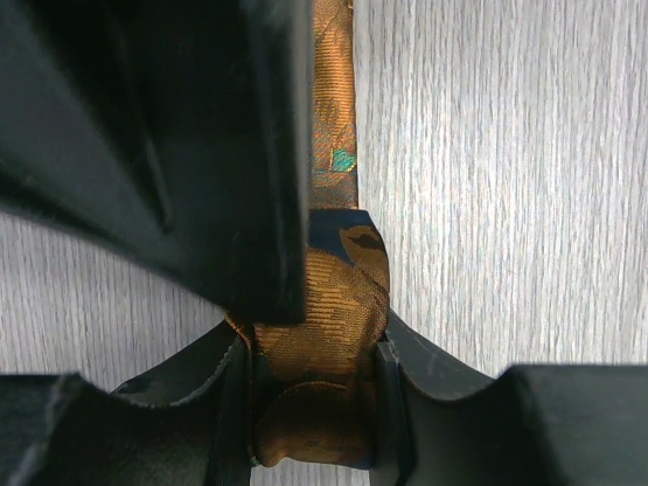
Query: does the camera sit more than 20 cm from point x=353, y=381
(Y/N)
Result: N.
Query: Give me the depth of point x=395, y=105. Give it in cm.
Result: Approximately 14.9 cm.
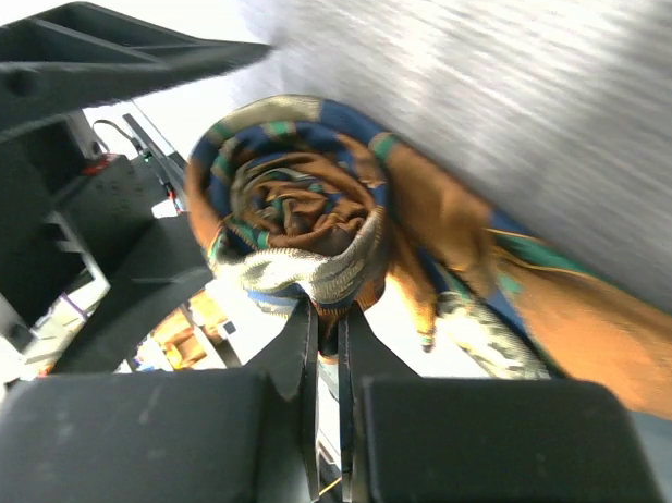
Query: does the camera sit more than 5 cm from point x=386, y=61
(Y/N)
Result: Y.
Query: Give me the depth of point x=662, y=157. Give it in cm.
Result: Approximately 7.4 cm.
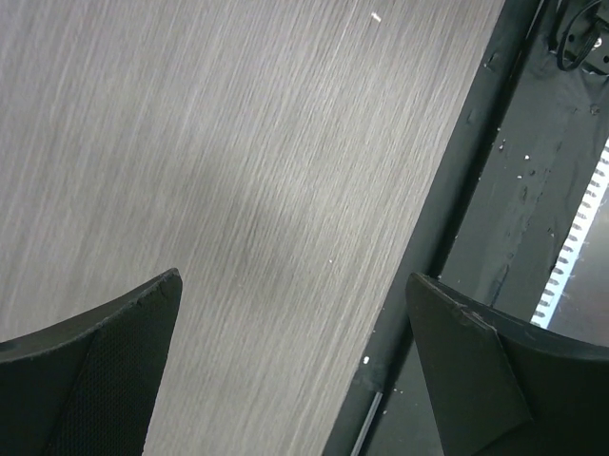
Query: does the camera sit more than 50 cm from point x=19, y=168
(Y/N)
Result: N.
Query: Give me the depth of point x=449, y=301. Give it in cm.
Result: Approximately 10.8 cm.
